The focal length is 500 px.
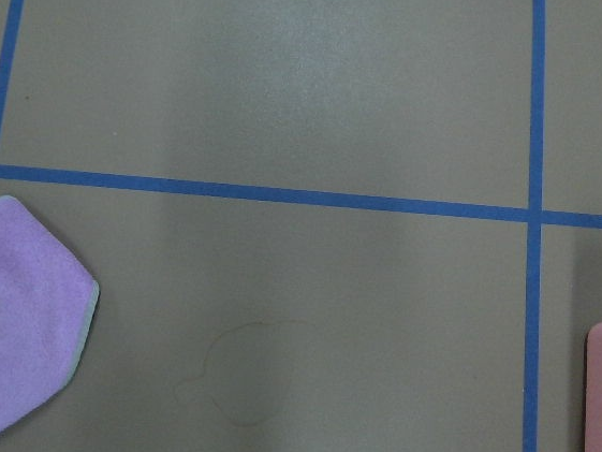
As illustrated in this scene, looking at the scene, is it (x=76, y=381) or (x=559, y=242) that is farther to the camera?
(x=559, y=242)

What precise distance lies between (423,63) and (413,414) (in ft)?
0.845

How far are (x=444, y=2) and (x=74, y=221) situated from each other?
0.324m

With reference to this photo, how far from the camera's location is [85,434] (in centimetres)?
33.5

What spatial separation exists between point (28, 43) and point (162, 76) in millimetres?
105

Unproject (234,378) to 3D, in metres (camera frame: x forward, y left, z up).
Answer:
(0.344, 0.046, -0.106)

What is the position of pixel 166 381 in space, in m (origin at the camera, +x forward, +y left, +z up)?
(0.342, 0.093, -0.108)

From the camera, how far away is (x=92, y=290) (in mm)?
336

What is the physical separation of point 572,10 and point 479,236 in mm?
196

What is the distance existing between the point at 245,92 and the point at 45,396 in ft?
0.829

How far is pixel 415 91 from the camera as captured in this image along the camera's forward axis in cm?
37.7

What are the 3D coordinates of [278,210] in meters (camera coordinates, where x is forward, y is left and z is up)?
(0.361, 0.016, 0.011)

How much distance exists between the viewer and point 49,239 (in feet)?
1.106

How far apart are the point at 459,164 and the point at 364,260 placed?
0.101 m

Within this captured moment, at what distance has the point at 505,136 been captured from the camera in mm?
375

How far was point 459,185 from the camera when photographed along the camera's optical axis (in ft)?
1.210

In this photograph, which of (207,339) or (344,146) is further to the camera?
(344,146)

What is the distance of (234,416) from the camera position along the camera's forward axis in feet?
1.119

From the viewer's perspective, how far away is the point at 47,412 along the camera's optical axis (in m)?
0.335

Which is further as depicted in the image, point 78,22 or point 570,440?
point 78,22

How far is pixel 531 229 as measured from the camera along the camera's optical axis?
14.43 inches
